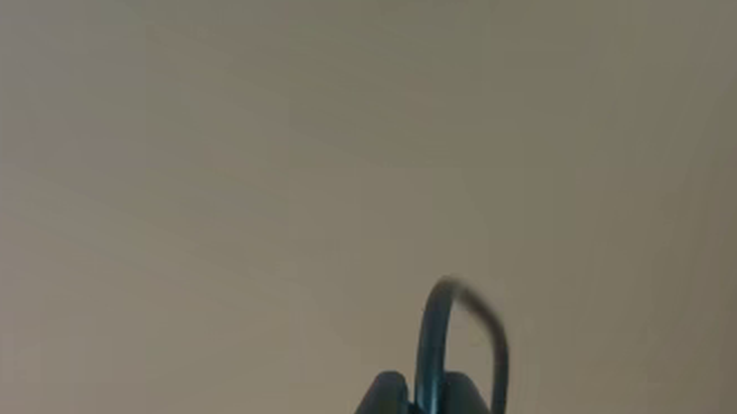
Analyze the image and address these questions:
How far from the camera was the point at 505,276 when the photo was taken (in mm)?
544

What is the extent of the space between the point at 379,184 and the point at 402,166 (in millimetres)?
21

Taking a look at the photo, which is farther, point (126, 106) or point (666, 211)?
point (666, 211)

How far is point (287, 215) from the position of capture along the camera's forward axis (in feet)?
1.698

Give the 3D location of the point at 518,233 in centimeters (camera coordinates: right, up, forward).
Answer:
(11.0, -1.9, 52.3)

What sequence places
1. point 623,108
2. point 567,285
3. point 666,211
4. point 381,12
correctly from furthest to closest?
point 567,285
point 666,211
point 623,108
point 381,12

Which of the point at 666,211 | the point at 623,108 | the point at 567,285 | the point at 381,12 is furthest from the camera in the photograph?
the point at 567,285

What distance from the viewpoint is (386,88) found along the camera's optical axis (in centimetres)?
46.0

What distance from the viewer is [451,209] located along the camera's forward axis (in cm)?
51.1

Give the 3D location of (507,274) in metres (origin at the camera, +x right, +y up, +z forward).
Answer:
(0.105, -0.049, 0.543)

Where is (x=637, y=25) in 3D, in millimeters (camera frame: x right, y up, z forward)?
(167, 112, 431)

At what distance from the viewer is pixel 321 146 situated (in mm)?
485

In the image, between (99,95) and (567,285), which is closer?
(99,95)

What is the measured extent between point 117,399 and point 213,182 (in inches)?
9.02

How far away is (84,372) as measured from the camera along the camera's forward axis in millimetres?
604

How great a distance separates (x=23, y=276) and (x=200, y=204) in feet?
0.486

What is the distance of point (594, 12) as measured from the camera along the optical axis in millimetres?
426

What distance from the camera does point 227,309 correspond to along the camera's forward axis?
56.6 centimetres

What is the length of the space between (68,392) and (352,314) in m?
0.243

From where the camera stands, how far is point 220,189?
19.90 inches

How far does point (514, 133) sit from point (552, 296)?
0.148 metres

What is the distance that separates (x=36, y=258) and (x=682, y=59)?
18.31 inches

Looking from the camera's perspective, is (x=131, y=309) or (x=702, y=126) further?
(x=131, y=309)
